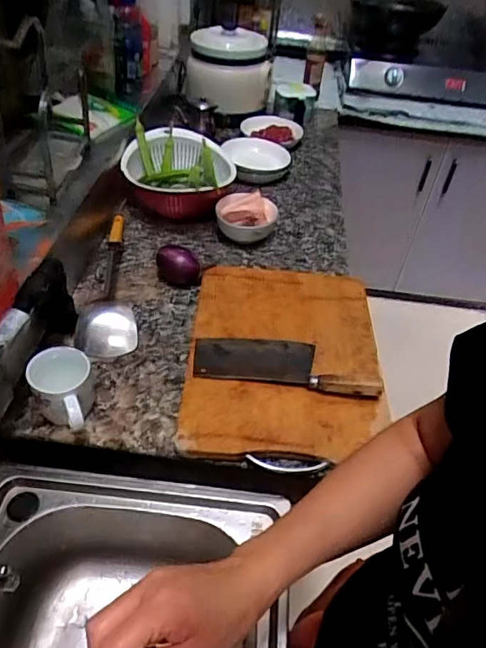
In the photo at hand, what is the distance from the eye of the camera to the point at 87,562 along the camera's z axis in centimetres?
68.8

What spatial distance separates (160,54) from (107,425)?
3.626 ft

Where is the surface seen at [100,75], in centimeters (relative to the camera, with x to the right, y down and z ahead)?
(-31.1, -54.1, 108.2)

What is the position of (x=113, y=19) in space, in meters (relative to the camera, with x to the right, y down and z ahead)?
(-0.283, -0.666, 1.084)

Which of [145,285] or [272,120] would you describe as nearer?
[145,285]

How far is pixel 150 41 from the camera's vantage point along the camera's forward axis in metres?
1.272

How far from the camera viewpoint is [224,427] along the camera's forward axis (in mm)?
655

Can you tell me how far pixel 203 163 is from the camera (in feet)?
3.455

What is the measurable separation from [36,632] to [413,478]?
568mm

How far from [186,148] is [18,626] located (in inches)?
36.70

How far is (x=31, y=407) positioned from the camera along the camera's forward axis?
0.676 meters

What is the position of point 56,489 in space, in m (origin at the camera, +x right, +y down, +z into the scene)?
(-0.232, 0.206, 0.616)

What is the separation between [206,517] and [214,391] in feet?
0.556

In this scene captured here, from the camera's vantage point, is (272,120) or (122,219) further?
(272,120)

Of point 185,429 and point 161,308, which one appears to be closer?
point 185,429

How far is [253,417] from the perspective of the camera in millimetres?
673

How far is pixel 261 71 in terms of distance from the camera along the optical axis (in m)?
1.320

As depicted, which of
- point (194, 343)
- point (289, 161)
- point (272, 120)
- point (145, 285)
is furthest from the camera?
point (272, 120)

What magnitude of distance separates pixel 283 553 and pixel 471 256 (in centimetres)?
172.8

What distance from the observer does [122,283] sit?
88.9 cm

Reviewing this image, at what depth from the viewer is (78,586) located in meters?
0.676

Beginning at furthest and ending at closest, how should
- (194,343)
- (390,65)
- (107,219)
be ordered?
(390,65) > (107,219) > (194,343)

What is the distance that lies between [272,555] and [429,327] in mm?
1770
